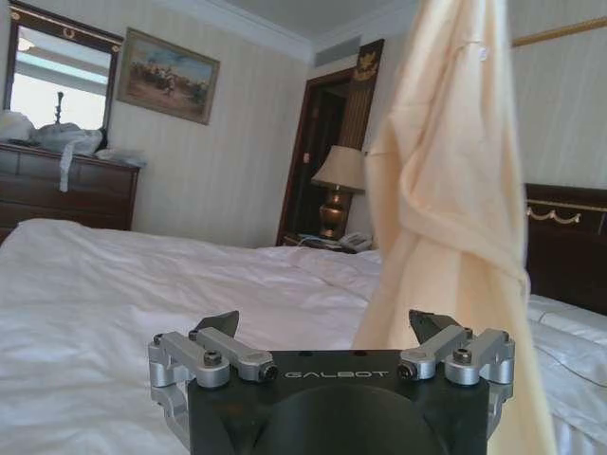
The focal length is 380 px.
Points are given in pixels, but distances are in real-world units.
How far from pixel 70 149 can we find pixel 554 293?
312.4 centimetres

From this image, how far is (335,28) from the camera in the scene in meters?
3.561

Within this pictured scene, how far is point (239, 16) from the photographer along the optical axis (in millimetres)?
3559

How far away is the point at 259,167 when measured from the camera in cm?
397.2

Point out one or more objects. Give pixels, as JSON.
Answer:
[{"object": "shirt", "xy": [455, 217]}]

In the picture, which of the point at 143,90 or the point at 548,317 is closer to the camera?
the point at 548,317

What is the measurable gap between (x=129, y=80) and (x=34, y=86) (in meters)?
0.690

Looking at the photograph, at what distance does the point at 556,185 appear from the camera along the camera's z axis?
1820 mm

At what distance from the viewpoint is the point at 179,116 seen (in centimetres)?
346.2

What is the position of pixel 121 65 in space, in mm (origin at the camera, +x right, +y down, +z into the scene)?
(-1554, -1410, 3136)

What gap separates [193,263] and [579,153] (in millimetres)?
1813

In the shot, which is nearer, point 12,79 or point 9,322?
point 9,322

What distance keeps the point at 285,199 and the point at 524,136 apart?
100.39 inches

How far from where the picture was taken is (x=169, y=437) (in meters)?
0.463

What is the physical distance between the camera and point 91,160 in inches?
108.47

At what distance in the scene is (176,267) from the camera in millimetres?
1250

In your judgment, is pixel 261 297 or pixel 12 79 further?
pixel 12 79

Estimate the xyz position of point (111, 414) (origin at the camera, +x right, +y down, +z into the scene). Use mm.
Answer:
(-250, 235, 476)
